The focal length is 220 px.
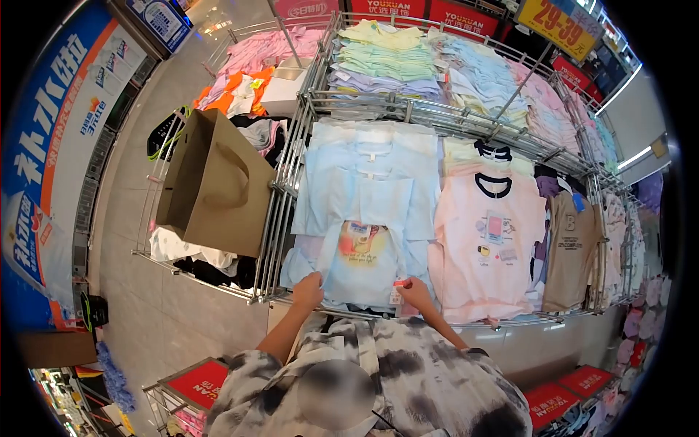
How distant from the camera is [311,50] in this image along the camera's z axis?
35.87 inches

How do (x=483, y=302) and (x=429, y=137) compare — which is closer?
(x=483, y=302)

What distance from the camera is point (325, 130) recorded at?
0.83m

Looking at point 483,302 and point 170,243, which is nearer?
point 483,302

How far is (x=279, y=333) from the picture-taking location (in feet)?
1.65

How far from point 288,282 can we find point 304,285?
0.557ft

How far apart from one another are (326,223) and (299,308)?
314 mm

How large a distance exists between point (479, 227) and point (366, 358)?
61.2cm

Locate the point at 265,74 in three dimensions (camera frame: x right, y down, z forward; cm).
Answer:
(-36.4, -75.8, 91.3)

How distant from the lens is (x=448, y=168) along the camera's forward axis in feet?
2.39

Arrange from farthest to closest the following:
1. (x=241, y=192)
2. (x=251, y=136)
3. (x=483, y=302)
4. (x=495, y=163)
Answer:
1. (x=251, y=136)
2. (x=495, y=163)
3. (x=483, y=302)
4. (x=241, y=192)

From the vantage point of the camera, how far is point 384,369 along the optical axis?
0.962 feet

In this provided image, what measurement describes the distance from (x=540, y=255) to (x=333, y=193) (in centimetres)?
91.7

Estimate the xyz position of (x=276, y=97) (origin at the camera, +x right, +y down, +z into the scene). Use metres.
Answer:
(-0.250, -0.517, 0.791)

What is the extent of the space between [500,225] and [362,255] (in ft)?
1.74

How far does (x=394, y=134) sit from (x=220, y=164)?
63.4 centimetres

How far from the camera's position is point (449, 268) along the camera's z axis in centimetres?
65.3

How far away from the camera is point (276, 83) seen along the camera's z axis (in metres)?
0.80

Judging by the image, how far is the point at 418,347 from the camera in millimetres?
338

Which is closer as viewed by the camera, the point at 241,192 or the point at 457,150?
the point at 241,192

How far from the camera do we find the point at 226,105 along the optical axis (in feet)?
2.85

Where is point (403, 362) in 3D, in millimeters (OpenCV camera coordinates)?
(108, 227, 302)

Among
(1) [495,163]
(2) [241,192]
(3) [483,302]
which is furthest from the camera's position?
(1) [495,163]
